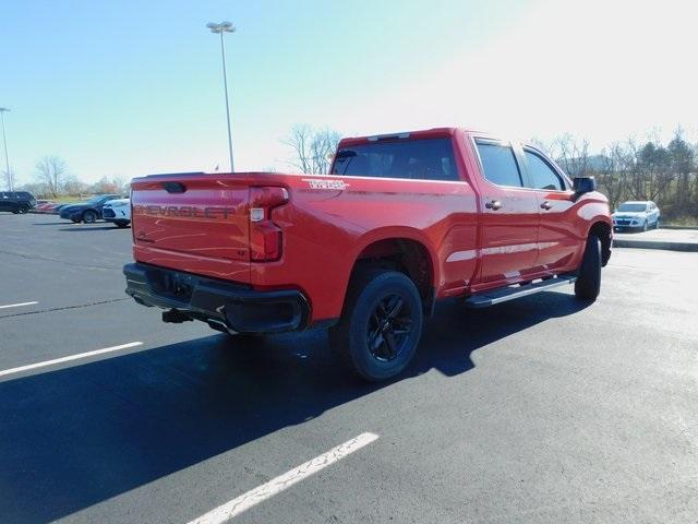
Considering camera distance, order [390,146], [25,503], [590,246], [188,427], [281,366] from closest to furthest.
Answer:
[25,503]
[188,427]
[281,366]
[390,146]
[590,246]

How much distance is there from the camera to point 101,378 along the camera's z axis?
433cm

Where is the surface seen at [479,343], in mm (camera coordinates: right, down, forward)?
(1287, 802, 5211)

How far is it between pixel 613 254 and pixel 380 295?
11.0 metres

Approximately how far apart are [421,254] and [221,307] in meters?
1.83

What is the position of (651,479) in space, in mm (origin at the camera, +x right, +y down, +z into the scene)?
(1574, 1131, 2744)

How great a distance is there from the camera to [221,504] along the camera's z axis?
2.58 m

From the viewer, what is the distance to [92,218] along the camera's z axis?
27812 millimetres

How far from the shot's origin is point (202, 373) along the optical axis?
4.41 m

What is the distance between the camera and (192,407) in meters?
3.72

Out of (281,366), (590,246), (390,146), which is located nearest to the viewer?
(281,366)

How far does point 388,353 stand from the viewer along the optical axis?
4262mm

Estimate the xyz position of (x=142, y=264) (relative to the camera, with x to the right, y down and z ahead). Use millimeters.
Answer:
(-1765, 23, 4508)

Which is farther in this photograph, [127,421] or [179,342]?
[179,342]

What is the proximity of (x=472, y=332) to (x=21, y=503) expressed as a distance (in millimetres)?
4241

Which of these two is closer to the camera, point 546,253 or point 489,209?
point 489,209

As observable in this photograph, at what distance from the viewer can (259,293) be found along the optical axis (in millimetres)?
3309

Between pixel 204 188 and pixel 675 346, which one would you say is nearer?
pixel 204 188

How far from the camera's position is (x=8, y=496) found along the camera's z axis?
2.64 metres

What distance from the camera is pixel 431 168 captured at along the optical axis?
202 inches

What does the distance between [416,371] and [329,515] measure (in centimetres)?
206

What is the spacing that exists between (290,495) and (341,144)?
416 centimetres

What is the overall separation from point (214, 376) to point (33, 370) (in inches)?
63.4
